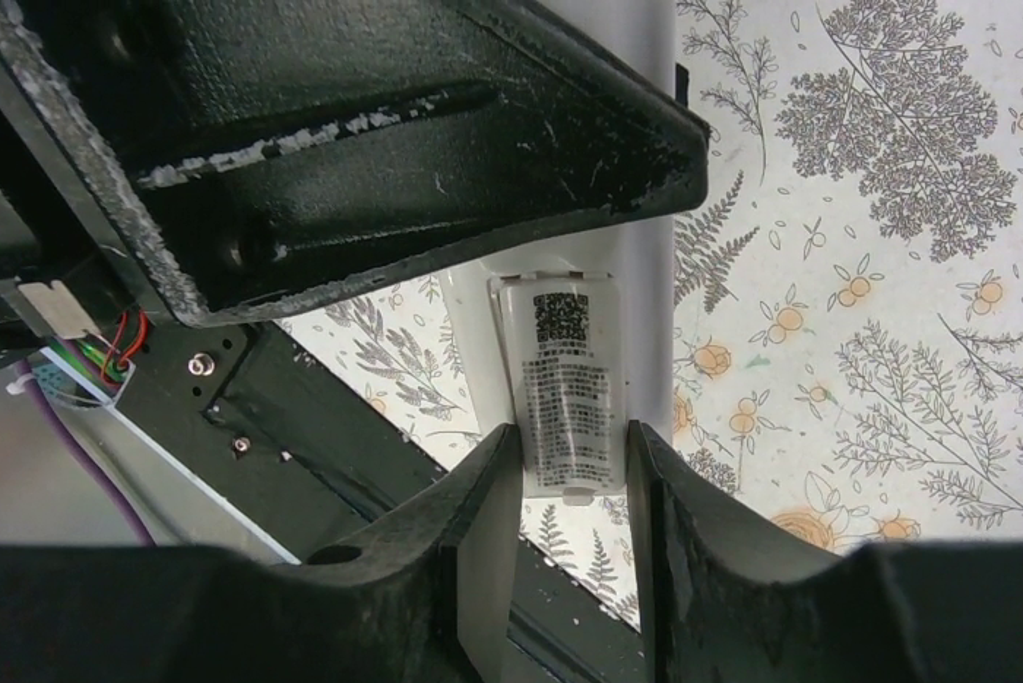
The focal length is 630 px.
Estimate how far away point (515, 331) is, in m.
0.13
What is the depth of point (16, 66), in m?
0.07
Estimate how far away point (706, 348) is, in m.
0.33
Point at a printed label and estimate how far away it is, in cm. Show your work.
Position in the image: (566, 367)
Edge pixels: (526, 389), (608, 389)
Apparent size = 608 − 526 = 82 px
Physical size ≈ 1.8 cm
Distance from the camera = focal length × physical size ÷ apparent size = 630 × 1.8 ÷ 82 = 13.8 cm
